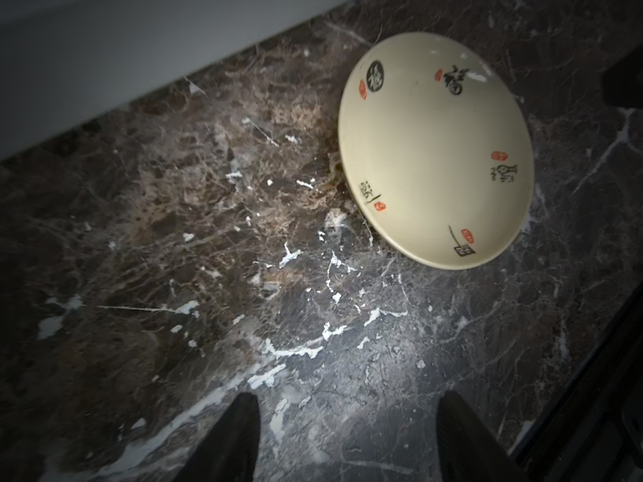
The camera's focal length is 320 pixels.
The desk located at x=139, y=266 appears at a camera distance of 6.7 inches.
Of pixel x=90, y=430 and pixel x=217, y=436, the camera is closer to pixel x=217, y=436.
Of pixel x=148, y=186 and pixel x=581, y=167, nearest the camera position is pixel x=148, y=186.
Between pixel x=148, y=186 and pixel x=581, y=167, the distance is 13.1 inches.
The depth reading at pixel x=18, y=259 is 6.2 inches.
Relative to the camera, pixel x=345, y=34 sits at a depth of 8.5 inches.
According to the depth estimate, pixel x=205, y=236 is 7.0 inches from the camera.
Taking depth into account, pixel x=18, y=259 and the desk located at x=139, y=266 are 1.9 inches apart.
